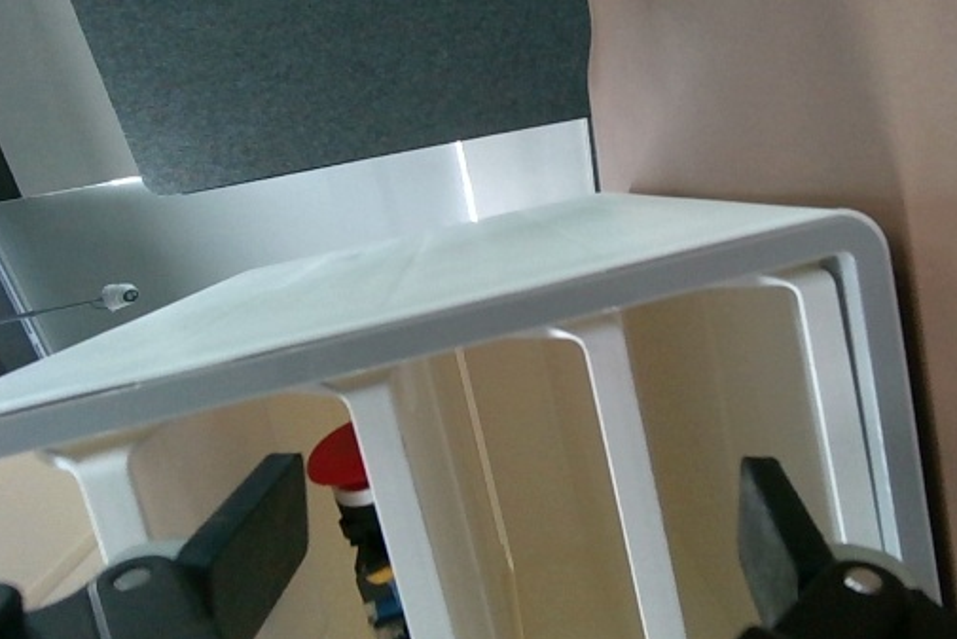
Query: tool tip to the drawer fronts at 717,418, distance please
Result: 0.117m
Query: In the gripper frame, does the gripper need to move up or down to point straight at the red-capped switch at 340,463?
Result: down
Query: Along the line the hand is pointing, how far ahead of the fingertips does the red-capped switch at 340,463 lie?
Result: 0.076m
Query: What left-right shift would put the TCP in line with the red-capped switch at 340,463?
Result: left by 0.066m
